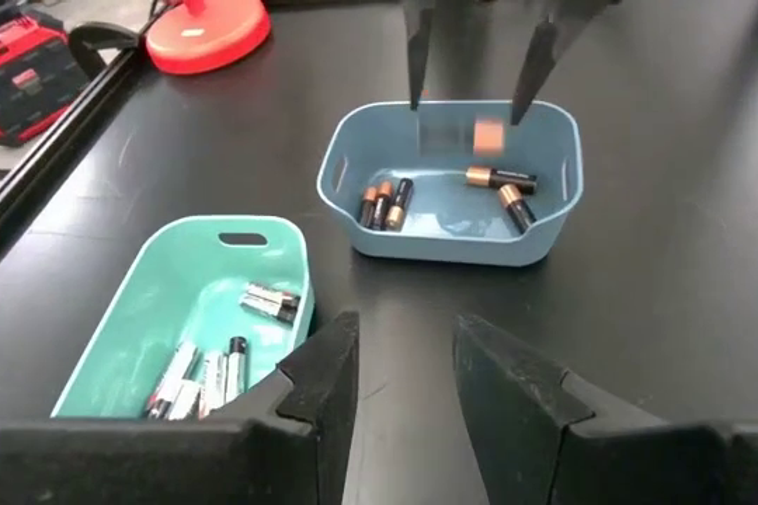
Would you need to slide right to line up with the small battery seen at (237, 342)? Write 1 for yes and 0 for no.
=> 0
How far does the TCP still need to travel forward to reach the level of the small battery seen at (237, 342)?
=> 15.2 cm
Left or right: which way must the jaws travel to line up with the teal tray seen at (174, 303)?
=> Left
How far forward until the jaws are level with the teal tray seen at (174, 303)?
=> 17.2 cm
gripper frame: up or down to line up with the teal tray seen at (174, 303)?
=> Down
